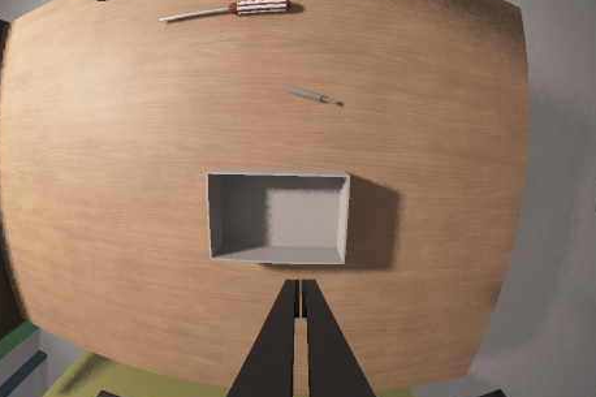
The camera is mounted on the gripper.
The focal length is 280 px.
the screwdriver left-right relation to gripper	Left
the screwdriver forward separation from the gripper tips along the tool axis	13 cm
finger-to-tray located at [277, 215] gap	14 cm
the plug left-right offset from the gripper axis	1 cm right
